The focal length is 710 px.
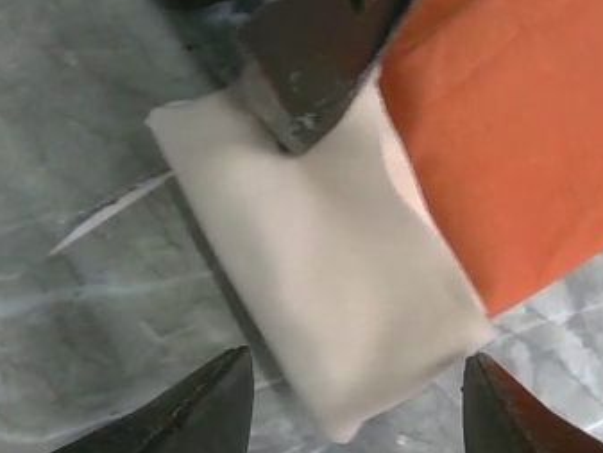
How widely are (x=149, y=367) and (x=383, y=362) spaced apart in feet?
0.169

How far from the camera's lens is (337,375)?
0.145 metres

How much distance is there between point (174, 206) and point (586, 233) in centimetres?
10.9

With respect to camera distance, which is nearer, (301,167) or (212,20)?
(212,20)

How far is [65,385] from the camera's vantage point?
0.150 metres

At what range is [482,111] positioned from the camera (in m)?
0.168

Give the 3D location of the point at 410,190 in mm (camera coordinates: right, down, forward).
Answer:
(24, -8, 154)

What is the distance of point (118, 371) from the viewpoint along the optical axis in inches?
6.07

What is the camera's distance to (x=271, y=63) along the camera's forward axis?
9.8cm

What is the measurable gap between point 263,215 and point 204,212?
1.2cm

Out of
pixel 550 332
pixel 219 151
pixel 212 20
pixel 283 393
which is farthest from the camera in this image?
pixel 550 332

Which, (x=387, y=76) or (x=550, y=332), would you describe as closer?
(x=387, y=76)

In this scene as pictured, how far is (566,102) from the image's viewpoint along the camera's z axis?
17.6 cm

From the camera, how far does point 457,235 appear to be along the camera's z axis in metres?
0.171

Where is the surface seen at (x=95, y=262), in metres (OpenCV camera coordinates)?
(-0.042, 0.008, 0.150)

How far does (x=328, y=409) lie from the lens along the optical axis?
14.7cm

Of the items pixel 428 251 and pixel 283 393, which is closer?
pixel 428 251

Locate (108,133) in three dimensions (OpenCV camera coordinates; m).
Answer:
(-0.038, -0.018, 0.147)

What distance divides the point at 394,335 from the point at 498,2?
0.082 meters

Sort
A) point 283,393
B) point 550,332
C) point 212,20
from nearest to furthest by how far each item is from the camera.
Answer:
point 212,20 < point 283,393 < point 550,332

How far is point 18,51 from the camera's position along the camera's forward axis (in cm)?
13.9

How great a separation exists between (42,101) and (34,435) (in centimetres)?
6.8

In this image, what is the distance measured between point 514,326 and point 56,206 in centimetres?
12.3
